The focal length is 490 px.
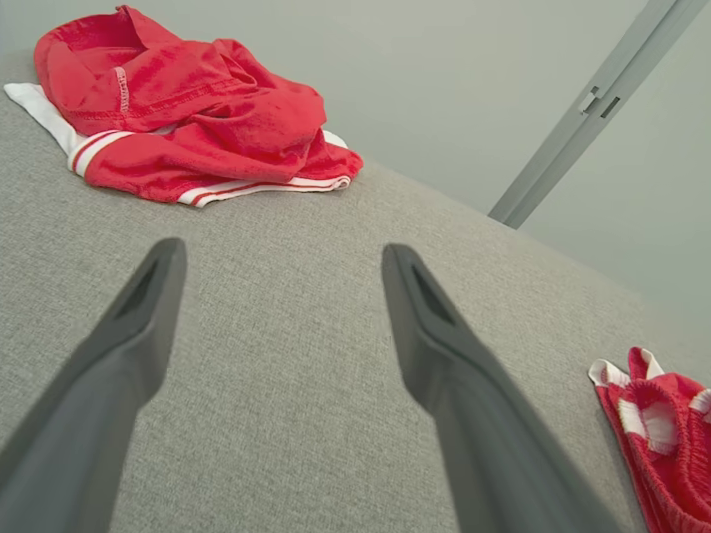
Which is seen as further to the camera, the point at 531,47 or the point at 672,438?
the point at 531,47

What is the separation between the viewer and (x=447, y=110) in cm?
77.1

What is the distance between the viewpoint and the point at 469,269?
0.404m

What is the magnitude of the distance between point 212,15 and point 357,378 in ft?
2.182

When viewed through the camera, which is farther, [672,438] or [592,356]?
[592,356]

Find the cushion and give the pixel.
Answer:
[90, 315]

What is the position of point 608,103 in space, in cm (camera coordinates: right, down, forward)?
(36.0, -23.7, 76.2)

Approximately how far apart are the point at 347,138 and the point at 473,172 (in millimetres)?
208

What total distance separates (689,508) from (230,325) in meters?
0.252

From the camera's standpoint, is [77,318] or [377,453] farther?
[377,453]

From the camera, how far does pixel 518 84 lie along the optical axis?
745 millimetres

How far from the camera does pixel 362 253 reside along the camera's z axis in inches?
13.75

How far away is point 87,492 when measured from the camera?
0.058 metres

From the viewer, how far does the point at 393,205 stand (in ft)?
1.421

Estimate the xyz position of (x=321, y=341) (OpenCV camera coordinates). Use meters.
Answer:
(-0.019, 0.041, 0.272)

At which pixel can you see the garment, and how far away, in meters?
(250, 128), 0.328 meters

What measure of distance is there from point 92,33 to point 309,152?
25.4 cm

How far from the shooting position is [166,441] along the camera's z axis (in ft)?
0.647

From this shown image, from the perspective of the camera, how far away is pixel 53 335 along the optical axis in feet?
0.654
